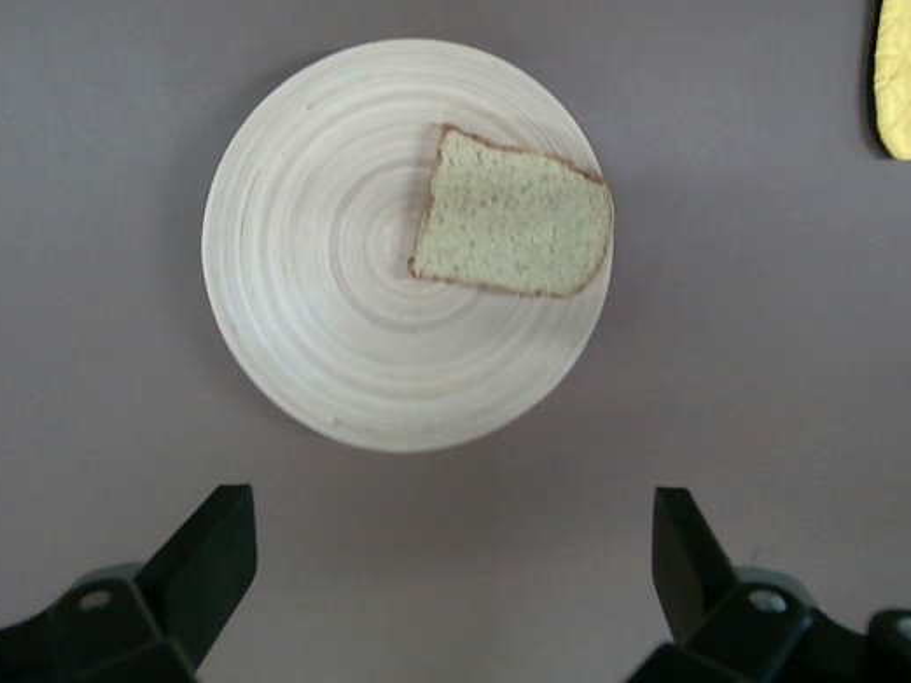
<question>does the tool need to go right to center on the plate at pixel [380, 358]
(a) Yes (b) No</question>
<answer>(b) No</answer>
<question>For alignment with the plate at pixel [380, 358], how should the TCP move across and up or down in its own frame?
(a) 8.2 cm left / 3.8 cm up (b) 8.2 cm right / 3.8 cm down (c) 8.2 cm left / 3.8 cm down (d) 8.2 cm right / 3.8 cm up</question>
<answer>(c) 8.2 cm left / 3.8 cm down</answer>
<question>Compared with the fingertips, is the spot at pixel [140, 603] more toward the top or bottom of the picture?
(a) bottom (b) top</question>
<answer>(a) bottom</answer>
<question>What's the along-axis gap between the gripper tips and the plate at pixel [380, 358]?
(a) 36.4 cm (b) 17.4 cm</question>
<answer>(a) 36.4 cm</answer>
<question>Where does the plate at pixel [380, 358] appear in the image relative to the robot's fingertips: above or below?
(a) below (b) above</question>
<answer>(b) above</answer>
